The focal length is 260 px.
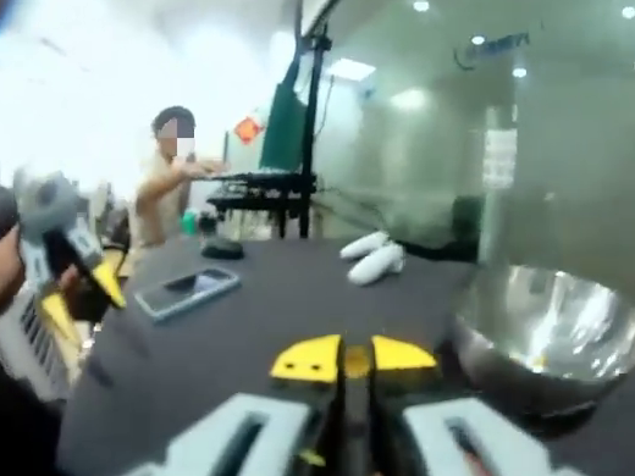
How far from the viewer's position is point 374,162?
976 mm

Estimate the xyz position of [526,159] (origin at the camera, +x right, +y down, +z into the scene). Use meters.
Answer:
(0.421, -0.156, 0.374)

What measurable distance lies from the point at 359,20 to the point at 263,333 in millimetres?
1448

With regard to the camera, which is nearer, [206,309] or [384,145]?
[206,309]

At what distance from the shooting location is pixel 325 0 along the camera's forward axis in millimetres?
1457

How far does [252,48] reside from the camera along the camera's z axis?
310.2cm

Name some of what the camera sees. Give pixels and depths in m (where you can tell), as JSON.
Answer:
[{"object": "dark mouse", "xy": [220, 249], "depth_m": 0.514}, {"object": "phone", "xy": [185, 291], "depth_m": 0.346}, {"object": "stainless steel bowl", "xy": [482, 313], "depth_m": 0.217}, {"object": "person", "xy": [170, 187]}]

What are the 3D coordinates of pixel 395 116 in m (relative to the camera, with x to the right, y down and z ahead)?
(0.266, -0.431, 0.805)

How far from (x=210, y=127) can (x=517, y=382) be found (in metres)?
4.317

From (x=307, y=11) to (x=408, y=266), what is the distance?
257.8 centimetres

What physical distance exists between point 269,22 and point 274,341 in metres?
4.421

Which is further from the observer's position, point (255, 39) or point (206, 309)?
point (255, 39)

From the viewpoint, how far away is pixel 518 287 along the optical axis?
0.216 metres

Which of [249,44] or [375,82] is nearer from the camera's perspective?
[375,82]

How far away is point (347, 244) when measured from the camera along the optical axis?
0.661 m

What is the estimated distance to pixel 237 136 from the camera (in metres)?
3.759

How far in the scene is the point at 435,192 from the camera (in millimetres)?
670

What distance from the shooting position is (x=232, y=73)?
326.3 cm
